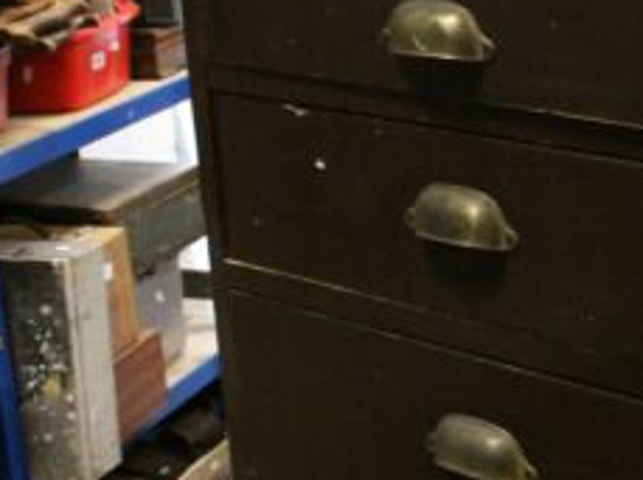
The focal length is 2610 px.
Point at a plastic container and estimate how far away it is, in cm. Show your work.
Pixel: (77, 65)
Endpoints: (9, 108), (138, 9)
Apparent size = √((138 - 9)² + (108 - 9)²) = 163 px
Physical size ≈ 20.6 cm
Distance from the camera = focal length · physical size / apparent size = 2610 · 20.6 / 163 = 329.9 cm
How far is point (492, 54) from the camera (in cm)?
186.6
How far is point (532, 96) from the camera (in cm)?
185.8
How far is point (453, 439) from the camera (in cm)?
193.7
